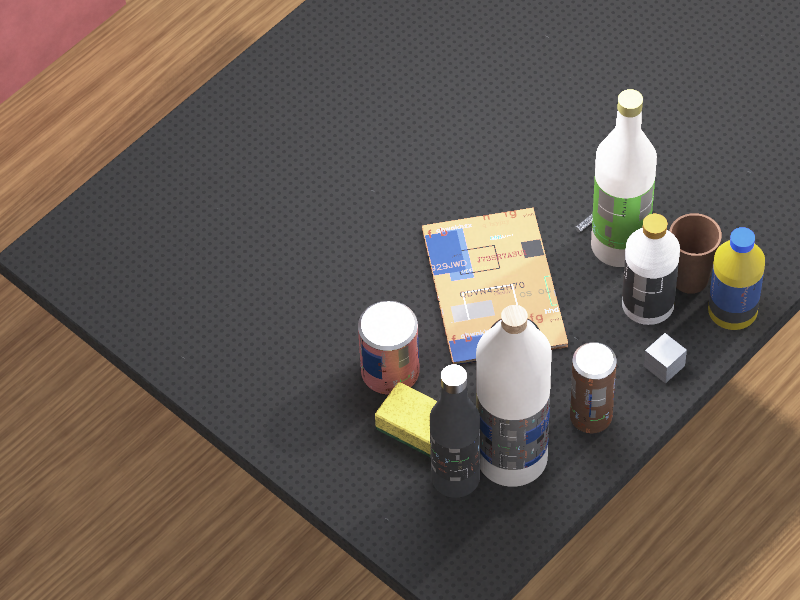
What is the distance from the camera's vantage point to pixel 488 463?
321.9 cm

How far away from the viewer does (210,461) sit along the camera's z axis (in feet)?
13.261

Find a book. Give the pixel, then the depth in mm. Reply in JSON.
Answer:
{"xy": [491, 277], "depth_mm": 3408}

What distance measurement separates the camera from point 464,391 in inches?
121.08

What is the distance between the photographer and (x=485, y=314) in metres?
3.376

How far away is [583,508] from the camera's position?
3222 mm

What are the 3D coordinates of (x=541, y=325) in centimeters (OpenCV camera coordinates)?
(18.1, 3.3, 336.4)

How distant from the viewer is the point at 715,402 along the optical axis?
4.077 metres

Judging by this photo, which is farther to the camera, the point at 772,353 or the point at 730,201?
the point at 772,353

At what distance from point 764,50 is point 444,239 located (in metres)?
0.545

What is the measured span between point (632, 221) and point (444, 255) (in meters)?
0.256

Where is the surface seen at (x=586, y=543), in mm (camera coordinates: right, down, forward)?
(279, 364, 3943)

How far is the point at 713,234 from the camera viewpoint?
335.0cm

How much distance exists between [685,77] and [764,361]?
2.229 ft

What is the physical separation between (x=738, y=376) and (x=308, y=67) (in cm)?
92.0

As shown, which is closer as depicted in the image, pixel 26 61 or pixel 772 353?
pixel 772 353

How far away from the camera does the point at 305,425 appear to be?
129.92 inches

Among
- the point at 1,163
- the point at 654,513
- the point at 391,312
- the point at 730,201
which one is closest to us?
the point at 391,312

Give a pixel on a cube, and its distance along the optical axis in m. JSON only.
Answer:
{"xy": [665, 358], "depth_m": 3.298}
